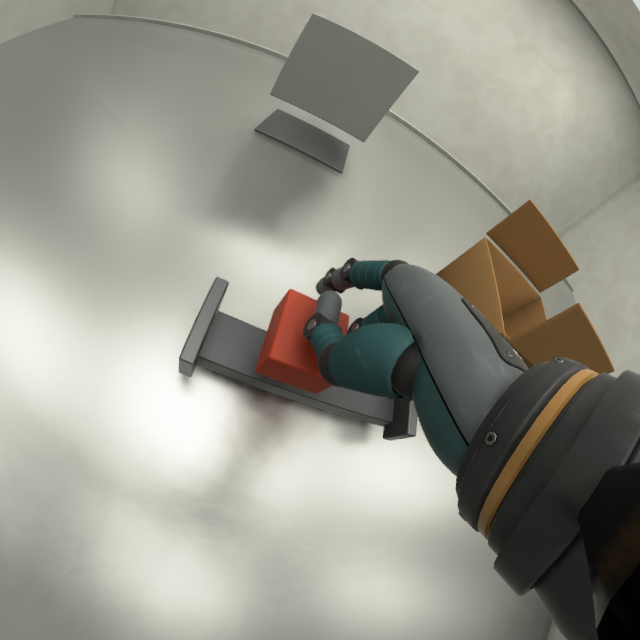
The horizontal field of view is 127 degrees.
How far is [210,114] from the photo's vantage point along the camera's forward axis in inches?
15.87

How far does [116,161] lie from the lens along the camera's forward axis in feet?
0.902

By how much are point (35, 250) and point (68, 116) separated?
300 millimetres

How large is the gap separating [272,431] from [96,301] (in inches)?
7.99

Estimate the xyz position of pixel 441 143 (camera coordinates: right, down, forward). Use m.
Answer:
(1.566, -2.275, 3.007)

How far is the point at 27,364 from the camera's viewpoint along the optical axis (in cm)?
15.4

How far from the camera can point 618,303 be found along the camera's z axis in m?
2.312

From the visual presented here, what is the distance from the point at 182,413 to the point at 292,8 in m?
3.888

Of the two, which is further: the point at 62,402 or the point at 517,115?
the point at 517,115

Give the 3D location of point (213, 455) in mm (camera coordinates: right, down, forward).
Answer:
(-88, 112, 209)

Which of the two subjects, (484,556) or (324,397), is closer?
(324,397)

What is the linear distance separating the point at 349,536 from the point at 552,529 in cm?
25.9

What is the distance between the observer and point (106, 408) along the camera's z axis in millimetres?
181

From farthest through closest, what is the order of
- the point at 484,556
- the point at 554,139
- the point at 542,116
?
1. the point at 554,139
2. the point at 542,116
3. the point at 484,556

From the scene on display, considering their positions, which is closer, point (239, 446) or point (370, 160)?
point (239, 446)

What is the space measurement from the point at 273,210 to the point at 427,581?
20.23 inches

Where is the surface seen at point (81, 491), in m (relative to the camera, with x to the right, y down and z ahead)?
(-0.185, 0.133, 0.141)

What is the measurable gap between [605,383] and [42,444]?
0.315m

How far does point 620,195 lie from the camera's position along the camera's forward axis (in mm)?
2379

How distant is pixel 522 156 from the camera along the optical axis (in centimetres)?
275.6

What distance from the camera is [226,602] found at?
0.148 m

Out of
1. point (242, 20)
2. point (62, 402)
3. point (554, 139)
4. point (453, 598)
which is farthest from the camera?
point (554, 139)

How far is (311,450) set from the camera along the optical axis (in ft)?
0.819
